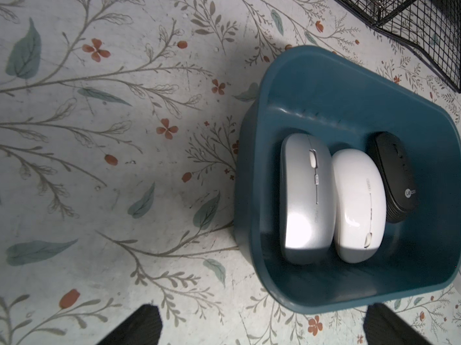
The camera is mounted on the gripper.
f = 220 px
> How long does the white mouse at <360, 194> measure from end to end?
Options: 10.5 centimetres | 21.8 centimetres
10.5 centimetres
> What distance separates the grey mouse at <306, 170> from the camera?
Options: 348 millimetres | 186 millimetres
186 millimetres
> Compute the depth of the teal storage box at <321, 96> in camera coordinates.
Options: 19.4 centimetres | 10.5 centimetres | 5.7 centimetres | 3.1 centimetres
19.4 centimetres
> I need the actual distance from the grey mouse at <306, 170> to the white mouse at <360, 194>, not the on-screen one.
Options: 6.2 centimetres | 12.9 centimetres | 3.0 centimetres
6.2 centimetres
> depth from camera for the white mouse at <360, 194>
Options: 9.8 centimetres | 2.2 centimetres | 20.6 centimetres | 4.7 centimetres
20.6 centimetres
